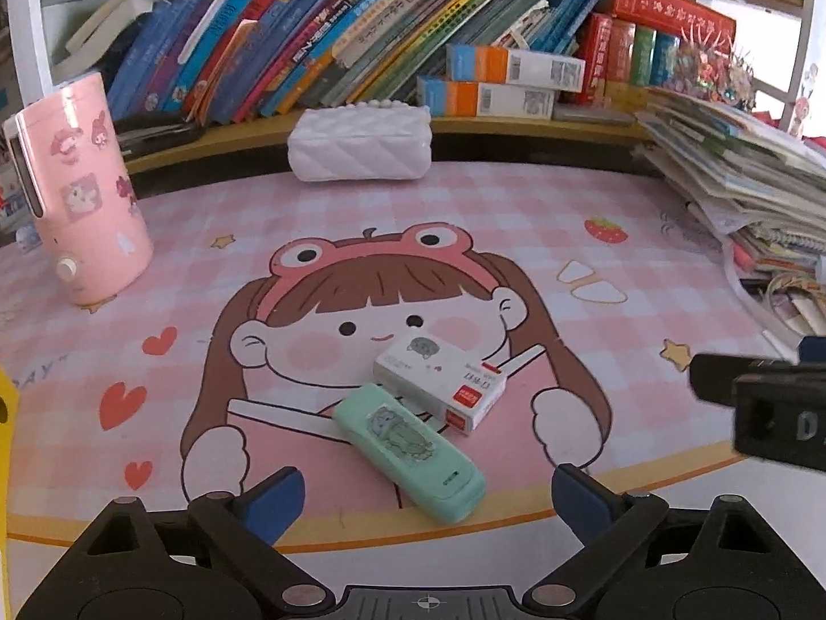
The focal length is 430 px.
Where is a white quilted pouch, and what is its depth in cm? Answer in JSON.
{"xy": [361, 143], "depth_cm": 31.5}
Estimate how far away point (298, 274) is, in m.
0.264
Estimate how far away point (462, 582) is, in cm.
14.3
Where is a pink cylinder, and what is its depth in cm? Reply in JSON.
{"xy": [81, 203], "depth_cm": 19.6}
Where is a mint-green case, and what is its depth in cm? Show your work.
Position in the image: (412, 448)
Edges: (387, 477), (435, 427)
Size in the image = sqrt((435 - 387)^2 + (477 - 427)^2) = 69 px
Real size ≈ 2.7 cm
Distance = focal length * real size / size in the image = 430 * 2.7 / 69 = 16.8 cm
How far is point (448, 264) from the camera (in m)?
0.273
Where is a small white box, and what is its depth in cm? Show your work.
Position in the image: (440, 383)
Edges: (389, 347), (493, 406)
Size in the image = sqrt((493 - 389)^2 + (406 - 347)^2) = 120 px
Real size ≈ 5.5 cm
Distance = focal length * real size / size in the image = 430 * 5.5 / 120 = 19.7 cm
